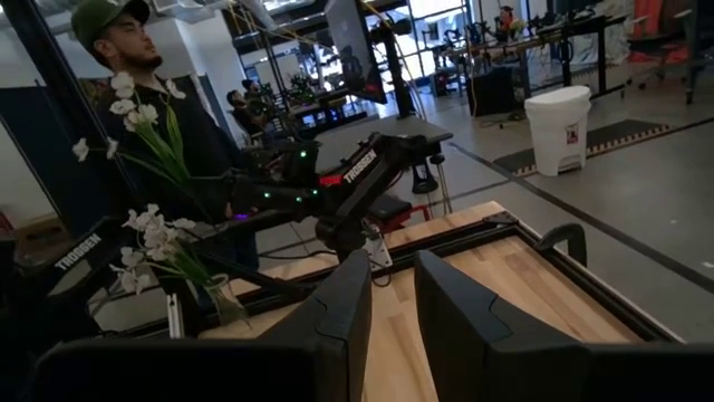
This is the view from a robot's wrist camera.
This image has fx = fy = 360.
Which sits further from the lens, point 8,97 or point 319,307?
=> I think point 8,97.
What's the camera's distance to point 623,72?
=> Estimated at 4554 mm.
Estimate depth: point 656,222.
=> Approximately 2030 mm.
